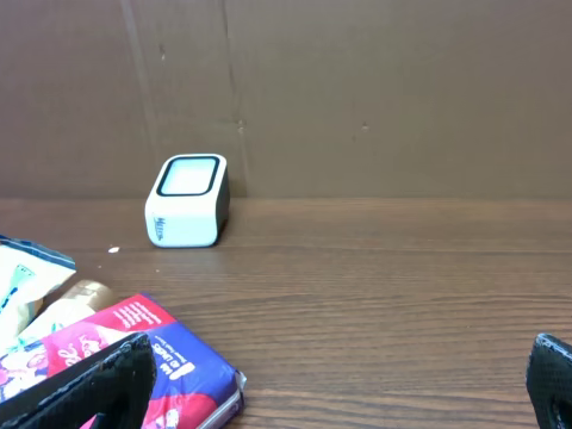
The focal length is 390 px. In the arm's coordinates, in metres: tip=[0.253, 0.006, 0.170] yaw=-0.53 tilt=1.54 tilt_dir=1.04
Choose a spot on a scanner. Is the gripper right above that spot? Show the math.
Scanner: pixel (187, 199)
Spot straight below the gripper: below the picture
Error right in the picture ≈ -0.196 m
Error up in the picture ≈ 0.376 m
Picture right, in the arm's axes = (cos(yaw), sin(yaw)) = (cos(-0.53), sin(-0.53)) = (0.863, -0.506)
Picture up, in the arm's axes = (-sin(yaw), cos(yaw)) = (0.506, 0.863)
Move = error right × picture right + error up × picture up = -0.196 × (0.863, -0.506) + 0.376 × (0.506, 0.863) = (0.021, 0.424) m
Target = tip + move = (0.253, 0.006) + (0.021, 0.424) = (0.274, 0.430) m
Length of the move = √(0.021² + 0.424²) = 0.425 m
Lined up (within 0.02 m)? 0.425 ≥ 0.02, so no
